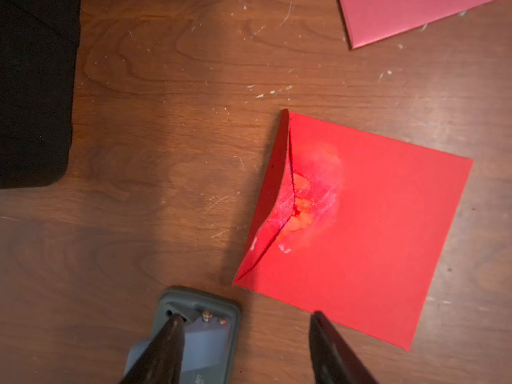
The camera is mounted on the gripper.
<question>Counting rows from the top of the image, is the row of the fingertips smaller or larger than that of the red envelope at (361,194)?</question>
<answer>larger</answer>
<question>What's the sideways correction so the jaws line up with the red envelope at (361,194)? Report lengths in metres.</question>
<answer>0.09 m to the right</answer>
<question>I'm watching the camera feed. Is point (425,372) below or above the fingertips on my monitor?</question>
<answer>below</answer>
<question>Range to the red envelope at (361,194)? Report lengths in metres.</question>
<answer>0.18 m</answer>
